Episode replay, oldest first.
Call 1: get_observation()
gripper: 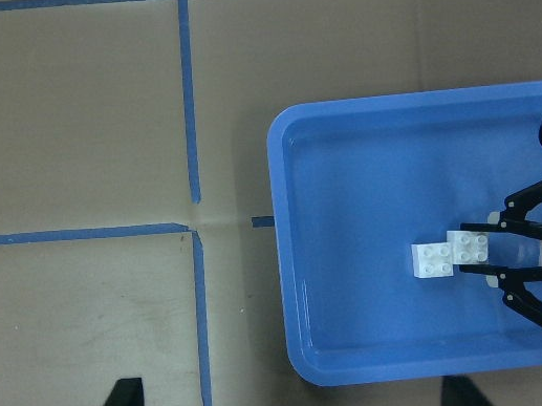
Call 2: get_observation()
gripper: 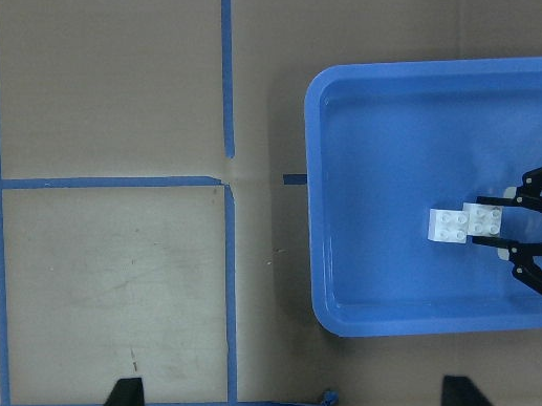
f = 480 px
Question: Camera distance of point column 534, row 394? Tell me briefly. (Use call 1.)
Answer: The depth at point column 534, row 394 is 19.1 in.

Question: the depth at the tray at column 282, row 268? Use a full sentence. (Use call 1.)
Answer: The camera's distance to the tray at column 282, row 268 comes out to 18.0 in.

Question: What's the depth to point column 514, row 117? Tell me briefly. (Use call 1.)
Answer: Point column 514, row 117 sits 19.6 in from the camera.

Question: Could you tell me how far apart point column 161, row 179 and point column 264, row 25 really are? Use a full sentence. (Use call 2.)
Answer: The real-world distance between point column 161, row 179 and point column 264, row 25 is approximately 7.5 in.

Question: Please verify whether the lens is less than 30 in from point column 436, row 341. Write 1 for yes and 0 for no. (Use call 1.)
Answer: 1

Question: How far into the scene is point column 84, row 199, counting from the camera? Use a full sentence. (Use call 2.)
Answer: The estimated depth of point column 84, row 199 from the camera is 19.9 in.

